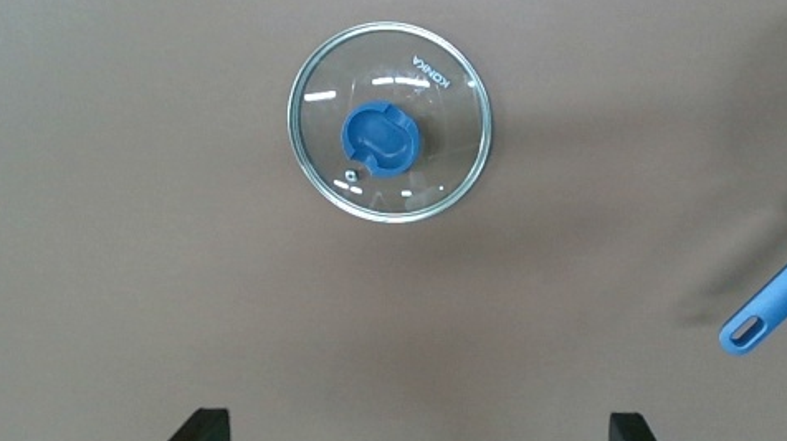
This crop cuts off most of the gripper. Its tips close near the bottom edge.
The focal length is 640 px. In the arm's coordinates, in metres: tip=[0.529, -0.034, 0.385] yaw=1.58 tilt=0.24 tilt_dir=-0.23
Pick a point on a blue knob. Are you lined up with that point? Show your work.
Blue knob: at (379, 137)
Spot straight below the gripper: (476, 111)
Offset right in the image ≈ -0.075 m
Offset up in the image ≈ -0.011 m
Image right, in the arm's axes = (cos(yaw), sin(yaw)) = (cos(1.58), sin(1.58)) = (-0.009, 1.000)
Image up, in the arm's axes = (-sin(yaw), cos(yaw)) = (-1.000, -0.009)
Move = offset right × image right + offset up × image up = -0.075 × (-0.009, 1.000) + (-0.011) × (-1.000, -0.009) = (0.012, -0.075) m
New position = tip + move = (0.529, -0.034) + (0.012, -0.075) = (0.541, -0.109) m
Distance to move = √(0.012² + (-0.075)²) = 0.076 m
Lined up (within 0.02 m)? 0.076 ≥ 0.02, so no
